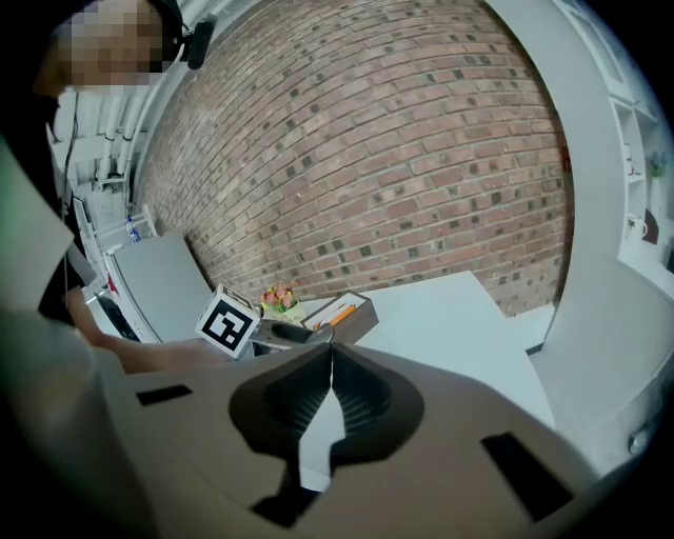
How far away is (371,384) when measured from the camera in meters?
0.064

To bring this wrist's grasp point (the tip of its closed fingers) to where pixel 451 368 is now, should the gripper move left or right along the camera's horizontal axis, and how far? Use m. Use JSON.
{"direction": "right", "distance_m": 0.247}

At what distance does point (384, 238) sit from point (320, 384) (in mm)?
564

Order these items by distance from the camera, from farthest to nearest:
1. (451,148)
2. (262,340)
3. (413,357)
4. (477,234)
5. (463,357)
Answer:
(477,234)
(451,148)
(413,357)
(463,357)
(262,340)

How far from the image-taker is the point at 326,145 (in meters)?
0.498

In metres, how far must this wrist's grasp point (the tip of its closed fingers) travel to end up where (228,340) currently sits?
0.152

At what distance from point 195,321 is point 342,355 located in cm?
125.1

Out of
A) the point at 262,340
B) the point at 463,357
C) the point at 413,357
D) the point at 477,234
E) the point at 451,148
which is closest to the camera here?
the point at 262,340

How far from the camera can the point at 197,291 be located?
0.899 m

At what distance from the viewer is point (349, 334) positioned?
0.424m

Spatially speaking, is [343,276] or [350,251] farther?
[343,276]

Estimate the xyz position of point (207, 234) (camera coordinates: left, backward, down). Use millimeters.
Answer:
(829, -861, -208)

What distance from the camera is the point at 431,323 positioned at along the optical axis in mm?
386

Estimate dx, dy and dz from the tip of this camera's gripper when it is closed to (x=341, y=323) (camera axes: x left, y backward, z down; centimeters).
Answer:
(-2.3, -30.3, 10.0)

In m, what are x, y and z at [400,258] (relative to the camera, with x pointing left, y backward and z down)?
(-0.255, -0.600, -0.031)

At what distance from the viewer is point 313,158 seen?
52.9 centimetres

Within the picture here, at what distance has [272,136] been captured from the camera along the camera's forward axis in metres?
0.523

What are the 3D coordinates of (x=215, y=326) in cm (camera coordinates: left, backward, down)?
(15.2, -16.6, 7.7)

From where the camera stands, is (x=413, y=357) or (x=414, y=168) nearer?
(x=413, y=357)

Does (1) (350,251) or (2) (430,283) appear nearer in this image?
(2) (430,283)

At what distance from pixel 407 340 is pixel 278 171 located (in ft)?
2.480

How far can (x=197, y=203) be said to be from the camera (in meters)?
0.785

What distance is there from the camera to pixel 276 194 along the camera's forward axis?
2.064 ft

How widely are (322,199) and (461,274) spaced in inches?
23.60

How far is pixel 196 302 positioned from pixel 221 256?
0.385m

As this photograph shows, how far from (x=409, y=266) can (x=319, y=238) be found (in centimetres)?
38.6

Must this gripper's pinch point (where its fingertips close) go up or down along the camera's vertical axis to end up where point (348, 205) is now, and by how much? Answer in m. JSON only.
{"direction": "up", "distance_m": 0.280}
